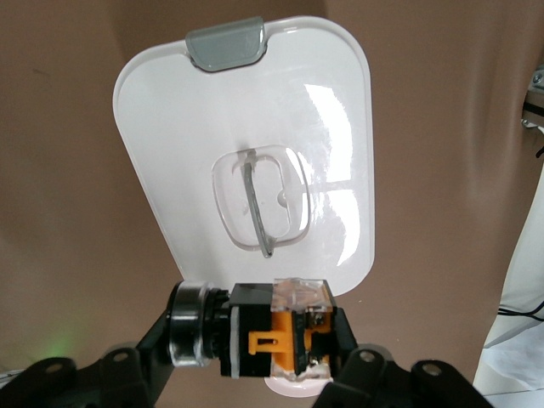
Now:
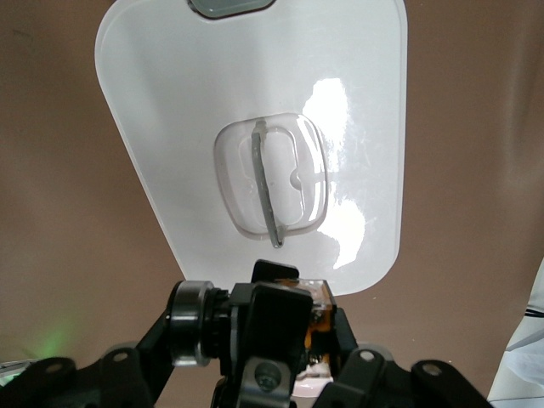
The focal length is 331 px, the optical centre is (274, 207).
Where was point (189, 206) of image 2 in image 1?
[191, 223]
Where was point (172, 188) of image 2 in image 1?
[176, 207]
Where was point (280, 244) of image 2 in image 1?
[269, 254]
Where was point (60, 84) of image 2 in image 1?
[73, 115]
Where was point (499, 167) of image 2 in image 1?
[465, 180]
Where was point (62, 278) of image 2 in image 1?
[69, 288]
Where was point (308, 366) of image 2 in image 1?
moved
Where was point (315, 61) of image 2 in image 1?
[295, 104]
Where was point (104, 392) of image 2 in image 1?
on the gripper
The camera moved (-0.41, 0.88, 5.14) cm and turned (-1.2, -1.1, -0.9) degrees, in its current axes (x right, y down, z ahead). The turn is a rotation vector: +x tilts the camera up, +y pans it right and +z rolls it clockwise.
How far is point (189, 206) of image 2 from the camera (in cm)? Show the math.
Same point in image 1: (191, 223)
Lens distortion: small
With the camera's turn undone = (191, 223) rotated by (1.2, 1.1, 0.9) degrees = (198, 215)
Shift in x = 198 - 189 = 9 px, too small to triangulate
Depth by eye ≈ 31.6 cm
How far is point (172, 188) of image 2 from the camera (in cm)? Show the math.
Same point in image 1: (176, 207)
Lens distortion: small
With the camera's turn undone = (176, 207) rotated by (1.2, 1.1, 0.9) degrees = (183, 199)
Shift in x = 183 - 172 = 11 px
Pixels from centre = 183 - 274 = -91 px
Depth = (focal length * move right - pixels from centre * move ahead) / shift = (331 * (-0.41) - (-91) * 5.14) / 11 = (-135.71 - (-467.74)) / 11 = 332.03 / 11 = 30.2 cm
